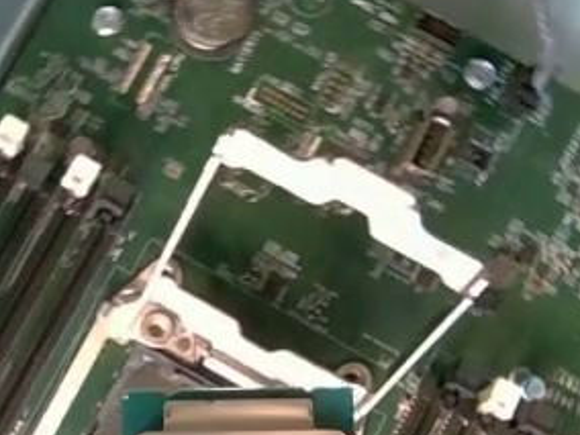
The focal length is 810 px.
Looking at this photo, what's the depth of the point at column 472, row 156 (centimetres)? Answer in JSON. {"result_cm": 21.7}
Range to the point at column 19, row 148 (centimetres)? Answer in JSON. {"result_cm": 19.8}
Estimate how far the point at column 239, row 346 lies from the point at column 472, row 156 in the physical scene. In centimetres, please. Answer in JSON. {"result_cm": 7.8}
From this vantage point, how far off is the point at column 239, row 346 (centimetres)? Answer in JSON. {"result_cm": 20.4}
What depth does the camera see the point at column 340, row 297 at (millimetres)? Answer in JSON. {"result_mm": 219}
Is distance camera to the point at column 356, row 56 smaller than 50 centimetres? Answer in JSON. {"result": true}
